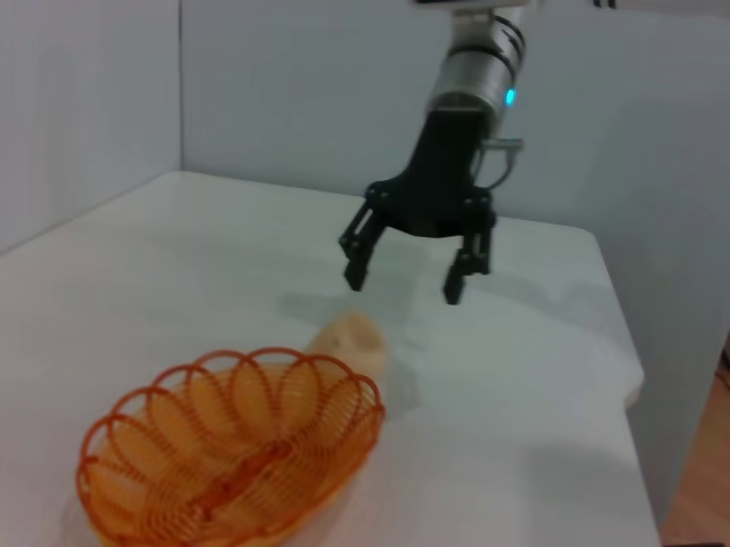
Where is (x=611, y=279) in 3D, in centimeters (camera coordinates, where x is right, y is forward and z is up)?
(33.8, 92.8, -0.4)

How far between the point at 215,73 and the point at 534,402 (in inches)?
24.71

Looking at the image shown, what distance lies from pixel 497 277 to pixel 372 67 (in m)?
0.33

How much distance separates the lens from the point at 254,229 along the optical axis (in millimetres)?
797

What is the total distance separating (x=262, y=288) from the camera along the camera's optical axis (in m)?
0.65

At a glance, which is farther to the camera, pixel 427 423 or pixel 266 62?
pixel 266 62

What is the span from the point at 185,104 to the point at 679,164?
637 mm

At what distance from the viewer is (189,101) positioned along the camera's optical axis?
3.083 feet

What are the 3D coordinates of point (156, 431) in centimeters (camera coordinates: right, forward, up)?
(-10.6, 36.9, -8.2)

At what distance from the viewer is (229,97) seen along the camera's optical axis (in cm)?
92.7

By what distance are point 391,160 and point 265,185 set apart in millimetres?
181

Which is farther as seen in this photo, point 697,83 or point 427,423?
point 697,83

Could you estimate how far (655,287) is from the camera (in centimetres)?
91.7

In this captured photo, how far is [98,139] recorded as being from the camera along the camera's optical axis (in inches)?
30.32

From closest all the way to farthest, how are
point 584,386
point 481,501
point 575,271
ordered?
1. point 481,501
2. point 584,386
3. point 575,271

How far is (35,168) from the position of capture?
2.220ft

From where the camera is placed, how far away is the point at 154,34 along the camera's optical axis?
0.84 metres

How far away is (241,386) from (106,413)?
0.11 meters

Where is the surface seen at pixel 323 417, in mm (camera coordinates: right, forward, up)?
(-20, 413, -84)

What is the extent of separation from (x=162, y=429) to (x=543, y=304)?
1.389 ft

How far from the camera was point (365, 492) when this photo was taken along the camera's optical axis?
0.41m

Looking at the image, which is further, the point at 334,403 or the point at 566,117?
the point at 566,117

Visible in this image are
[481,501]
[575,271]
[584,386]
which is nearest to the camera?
[481,501]
